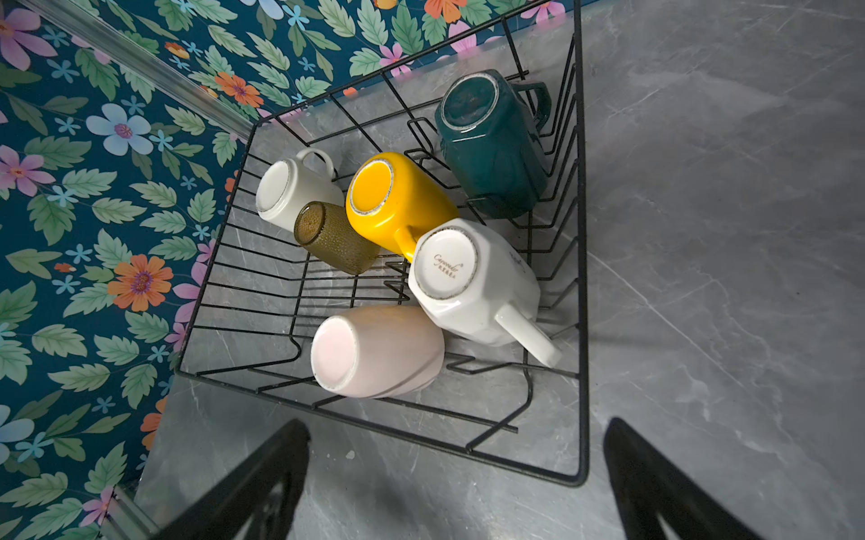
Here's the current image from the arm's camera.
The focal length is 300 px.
Q1. Which lies at a greater distance from the gripper's fingertips, the cream mug located at <376, 353> or the dark green mug located at <488, 124>?
A1. the dark green mug

Q2. To get the white mug located at <293, 184> over to the dark green mug located at <488, 124>, would it have to go right or left in the image?
A2. right

Q3. The location of the yellow mug located at <398, 205>: how do I move the dark green mug located at <488, 124> there, using the camera's left/right, up/down and forward/back? Answer in millimeters.
A3. 70 millimeters to the left, 46 millimeters down and 41 millimeters forward

Q4. To put the white mug located at <293, 184> at the cream mug located at <376, 353>, which way in the frame must it move? Answer with up or down.
A4. down

Q5. For the white mug located at <293, 184> to reach the cream mug located at <376, 353>, which depth direction relative to the camera is needed: farther or closer?
A5. closer

